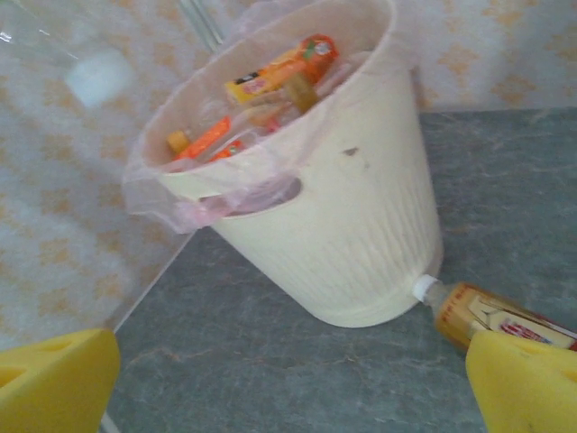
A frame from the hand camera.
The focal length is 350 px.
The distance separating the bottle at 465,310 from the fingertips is 291 millimeters.
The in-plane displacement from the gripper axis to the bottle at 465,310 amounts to 162 millimeters to the right and 153 millimeters down.
